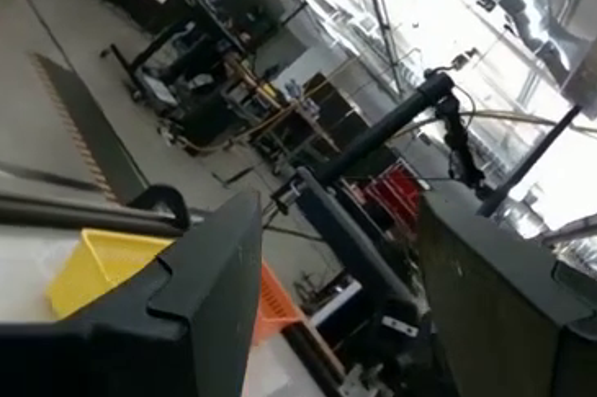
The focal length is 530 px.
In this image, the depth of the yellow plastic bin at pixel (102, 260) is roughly 43.3 cm.
